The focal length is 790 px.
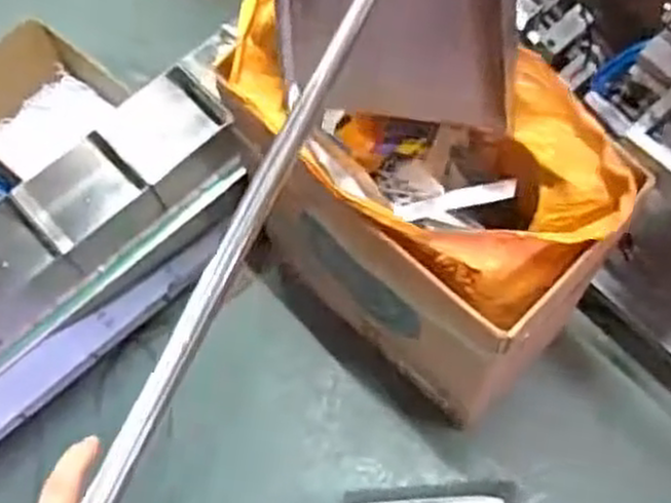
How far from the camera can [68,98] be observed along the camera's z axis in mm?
1659

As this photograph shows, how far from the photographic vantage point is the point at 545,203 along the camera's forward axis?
0.92m

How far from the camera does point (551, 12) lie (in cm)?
111.4

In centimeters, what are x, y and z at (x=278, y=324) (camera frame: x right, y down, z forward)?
(-10.3, 14.2, 147.2)

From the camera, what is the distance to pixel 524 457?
1.33 m

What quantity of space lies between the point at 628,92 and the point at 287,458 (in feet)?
2.69

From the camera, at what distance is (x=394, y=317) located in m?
1.14

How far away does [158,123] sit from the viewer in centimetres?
135.6

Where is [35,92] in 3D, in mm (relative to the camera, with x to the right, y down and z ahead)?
(-583, -299, 1634)

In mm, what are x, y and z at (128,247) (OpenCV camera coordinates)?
(-310, 1, 1225)

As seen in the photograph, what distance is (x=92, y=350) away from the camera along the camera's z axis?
4.155 ft

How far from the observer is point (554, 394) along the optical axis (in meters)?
1.35

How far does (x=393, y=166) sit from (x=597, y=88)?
30.5 cm

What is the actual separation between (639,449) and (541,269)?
2.053 feet

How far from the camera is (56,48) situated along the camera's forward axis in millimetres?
1612
